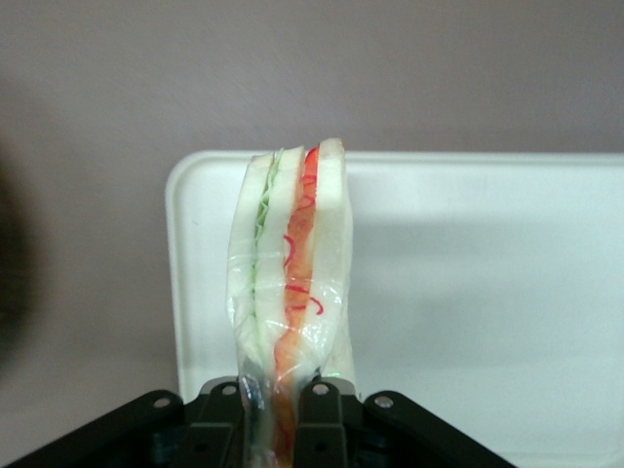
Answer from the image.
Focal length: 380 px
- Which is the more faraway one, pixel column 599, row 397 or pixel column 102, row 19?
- That's pixel column 599, row 397.
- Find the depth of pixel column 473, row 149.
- The depth is 27.5 centimetres.
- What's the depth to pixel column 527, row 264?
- I'd say 29.0 centimetres.
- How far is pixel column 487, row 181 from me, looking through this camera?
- Estimated at 27.8 centimetres.
